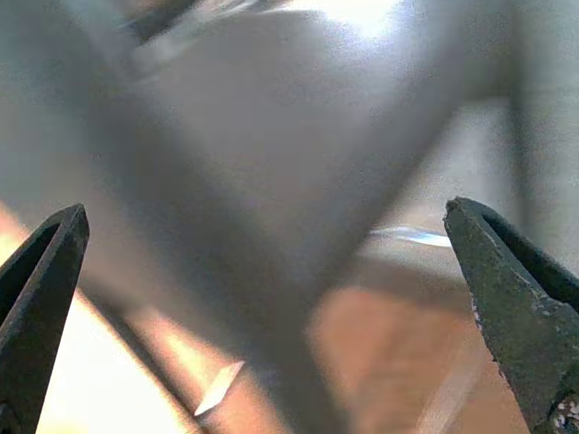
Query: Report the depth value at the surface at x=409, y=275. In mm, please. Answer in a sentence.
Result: The estimated depth of the surface at x=409, y=275 from the camera is 898 mm.
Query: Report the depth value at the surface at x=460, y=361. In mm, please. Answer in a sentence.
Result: The estimated depth of the surface at x=460, y=361 from the camera is 753 mm.
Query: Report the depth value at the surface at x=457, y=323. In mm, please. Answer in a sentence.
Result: The estimated depth of the surface at x=457, y=323 from the camera is 802 mm.
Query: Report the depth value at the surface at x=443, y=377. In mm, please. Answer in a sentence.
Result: The estimated depth of the surface at x=443, y=377 from the camera is 744 mm.
